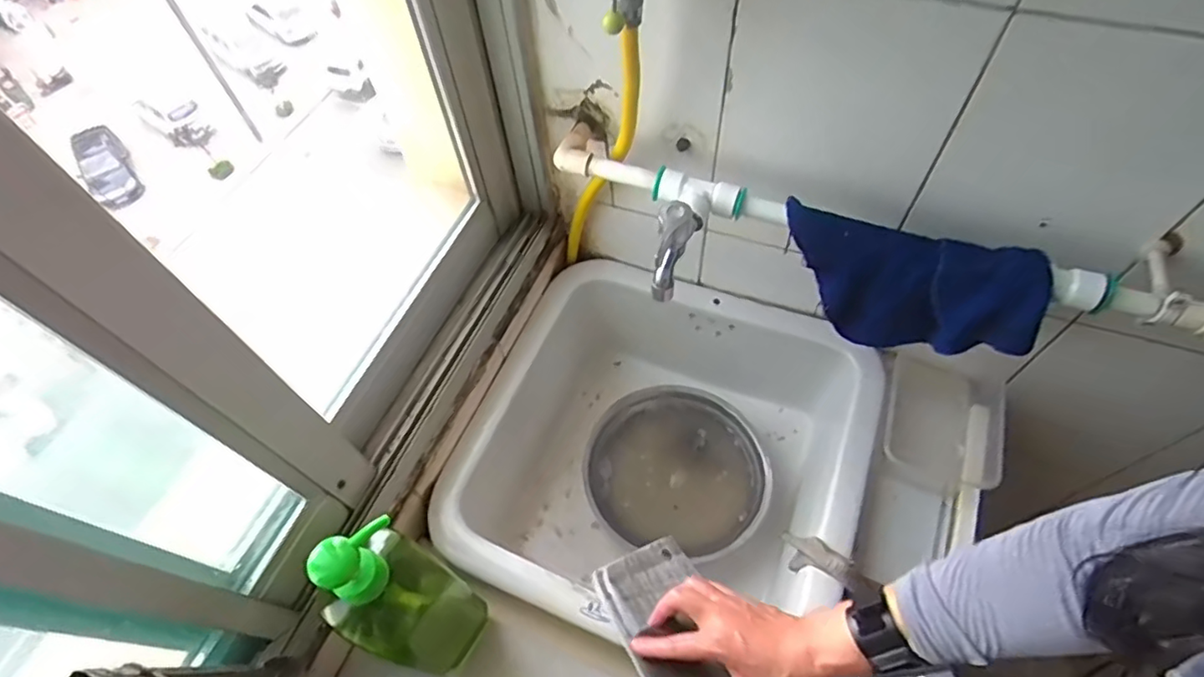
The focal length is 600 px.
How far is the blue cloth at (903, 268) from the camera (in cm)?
60.9
